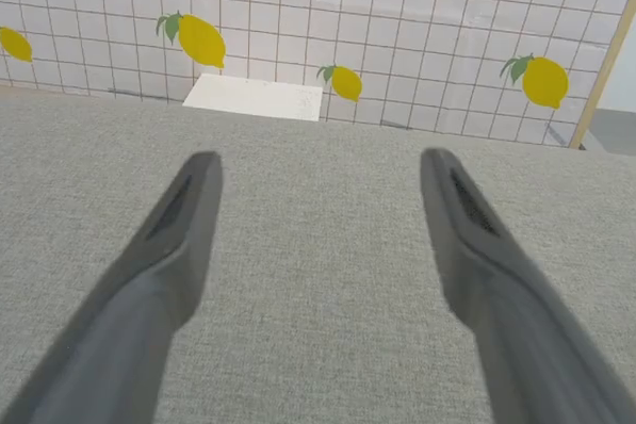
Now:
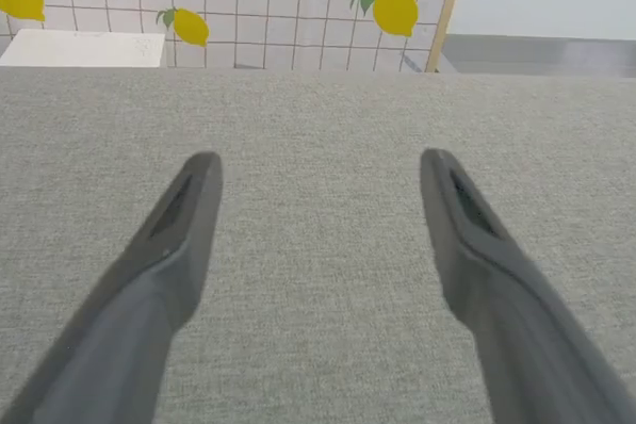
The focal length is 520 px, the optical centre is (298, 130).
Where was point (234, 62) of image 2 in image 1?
[381, 118]
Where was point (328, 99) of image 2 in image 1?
[523, 169]
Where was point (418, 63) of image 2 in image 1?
[563, 135]
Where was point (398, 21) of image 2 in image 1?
[547, 93]
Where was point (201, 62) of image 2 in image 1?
[351, 115]
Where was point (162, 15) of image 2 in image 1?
[323, 70]
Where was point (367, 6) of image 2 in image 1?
[516, 76]
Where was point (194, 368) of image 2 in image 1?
[454, 376]
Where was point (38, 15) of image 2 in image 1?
[219, 62]
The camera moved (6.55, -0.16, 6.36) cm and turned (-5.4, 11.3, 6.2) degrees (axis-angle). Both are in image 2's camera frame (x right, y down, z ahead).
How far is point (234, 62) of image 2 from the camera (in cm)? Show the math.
Match in image 1: (381, 118)
Lens distortion: small
With the camera's turn undone = (381, 118) rotated by (5.4, -11.3, -6.2) degrees = (274, 66)
Disparity in x = 274 − 234 = 40 px
Pixels from centre = 274 − 298 = -24 px
Depth = (focal length × move right − pixels from centre × move ahead) / disparity = (520 × 6.55 − (-24) × 6.36) / 40 = (3406 − (-152.64)) / 40 = 3558.64 / 40 = 89.0 cm
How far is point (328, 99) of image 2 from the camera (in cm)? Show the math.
Match in image 1: (523, 169)
Lens distortion: small
With the camera's turn undone = (523, 169) rotated by (5.4, -11.3, -6.2) degrees = (410, 101)
Disparity in x = 410 − 328 = 82 px
Pixels from centre = 410 − 298 = 112 px
Depth = (focal length × move right − pixels from centre × move ahead) / disparity = (520 × 6.55 − 112 × 6.36) / 82 = (3406 − 712.32) / 82 = 2693.68 / 82 = 32.8 cm
